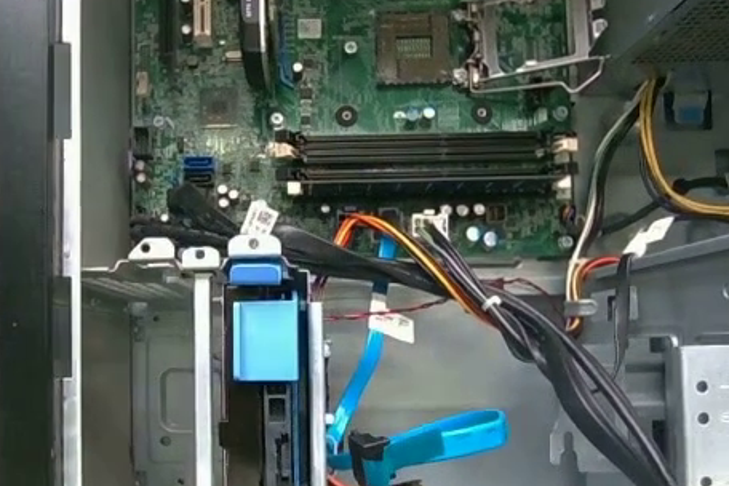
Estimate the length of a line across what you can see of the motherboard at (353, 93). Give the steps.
Physical span ≈ 24.0 cm
Edge pixels: (135, 93), (568, 93)
Span in pixels = 568 - 135 = 433 px
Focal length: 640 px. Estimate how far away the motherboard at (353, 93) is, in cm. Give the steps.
Distance = focal length * physical span / span in pixels = 640 * 24.0 / 433 = 35.5 cm
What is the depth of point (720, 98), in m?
0.36
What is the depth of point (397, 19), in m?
0.35
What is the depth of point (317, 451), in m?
0.21
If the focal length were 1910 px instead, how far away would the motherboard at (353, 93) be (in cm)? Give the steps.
Distance = focal length * physical span / span in pixels = 1910 * 24.0 / 433 = 105.9 cm
